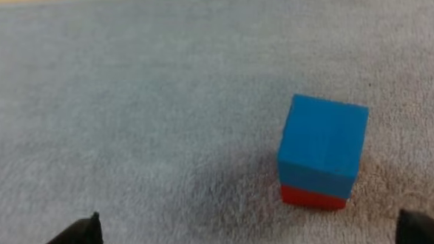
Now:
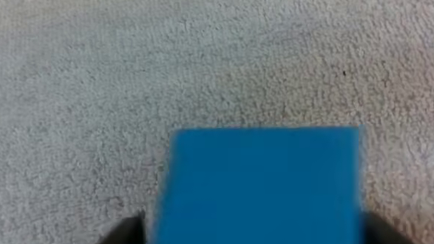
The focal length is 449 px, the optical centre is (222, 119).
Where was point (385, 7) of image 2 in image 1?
[404, 51]
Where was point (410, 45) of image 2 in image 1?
[412, 75]
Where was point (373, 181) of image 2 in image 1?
[370, 145]
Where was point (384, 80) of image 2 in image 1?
[391, 93]
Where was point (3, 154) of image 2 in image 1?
[173, 93]
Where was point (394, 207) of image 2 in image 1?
[378, 160]
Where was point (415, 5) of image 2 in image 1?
[422, 53]
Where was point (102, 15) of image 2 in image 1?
[236, 25]
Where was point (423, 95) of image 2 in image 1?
[411, 105]
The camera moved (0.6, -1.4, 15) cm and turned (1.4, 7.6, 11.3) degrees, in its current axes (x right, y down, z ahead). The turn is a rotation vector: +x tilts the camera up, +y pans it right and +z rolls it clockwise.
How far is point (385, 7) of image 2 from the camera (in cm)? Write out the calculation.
Match in image 1: (404, 51)
Lens distortion: small
Without the rotation = (404, 51) rotated by (-1.4, -7.6, -11.3) degrees = (323, 38)
Shift in x = 323 - 385 = -62 px
Pixels from centre = 323 - 222 = 101 px
Depth = (focal length * move right - pixels from centre * move ahead) / shift = (449 * 0.6 - 101 * 15) / (-62) = (269.4 - 1515) / (-62) = -1245.6 / (-62) = 20.1 cm
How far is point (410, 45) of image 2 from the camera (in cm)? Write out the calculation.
Match in image 1: (412, 75)
Lens distortion: small
Without the rotation = (412, 75) rotated by (-1.4, -7.6, -11.3) degrees = (335, 59)
Shift in x = 335 - 410 = -75 px
Pixels from centre = 335 - 222 = 113 px
Depth = (focal length * move right - pixels from centre * move ahead) / shift = (449 * 0.6 - 113 * 15) / (-75) = (269.4 - 1695) / (-75) = -1425.6 / (-75) = 19.0 cm
